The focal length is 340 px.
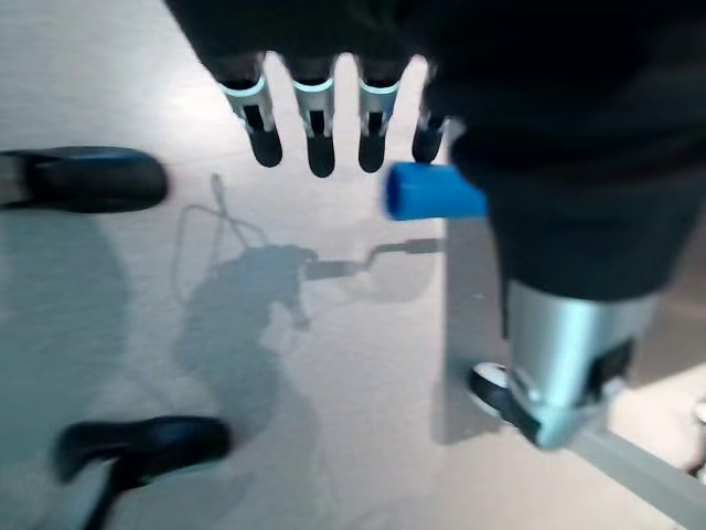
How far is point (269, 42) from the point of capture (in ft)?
0.25

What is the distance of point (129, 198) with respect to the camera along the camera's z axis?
0.38 m

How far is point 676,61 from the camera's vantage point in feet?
0.21

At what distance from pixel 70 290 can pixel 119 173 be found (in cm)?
14.8

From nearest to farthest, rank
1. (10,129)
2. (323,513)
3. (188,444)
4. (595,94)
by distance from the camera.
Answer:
(595,94), (10,129), (188,444), (323,513)

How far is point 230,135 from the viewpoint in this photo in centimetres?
42.4

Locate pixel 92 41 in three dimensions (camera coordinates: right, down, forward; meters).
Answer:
(-0.279, -0.253, 0.358)

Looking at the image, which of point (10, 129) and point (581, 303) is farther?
point (10, 129)

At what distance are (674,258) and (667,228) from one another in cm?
2.0

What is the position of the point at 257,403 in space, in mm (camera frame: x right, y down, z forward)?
(-147, 171, 499)

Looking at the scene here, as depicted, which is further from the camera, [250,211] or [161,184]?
[250,211]

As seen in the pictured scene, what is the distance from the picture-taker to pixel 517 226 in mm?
112

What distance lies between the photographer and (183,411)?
1.519 ft

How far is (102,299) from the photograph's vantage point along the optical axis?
407 millimetres

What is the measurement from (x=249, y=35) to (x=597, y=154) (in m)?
0.08

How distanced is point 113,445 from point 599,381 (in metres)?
0.49

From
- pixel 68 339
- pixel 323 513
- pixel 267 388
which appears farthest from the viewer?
pixel 323 513

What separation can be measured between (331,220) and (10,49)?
0.37 metres

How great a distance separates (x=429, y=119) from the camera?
205 millimetres

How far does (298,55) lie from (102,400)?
1.627ft

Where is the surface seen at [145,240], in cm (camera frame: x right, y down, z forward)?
(-25.4, -5.2, 41.1)

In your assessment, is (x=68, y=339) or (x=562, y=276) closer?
(x=562, y=276)

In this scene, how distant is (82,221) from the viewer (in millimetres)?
387
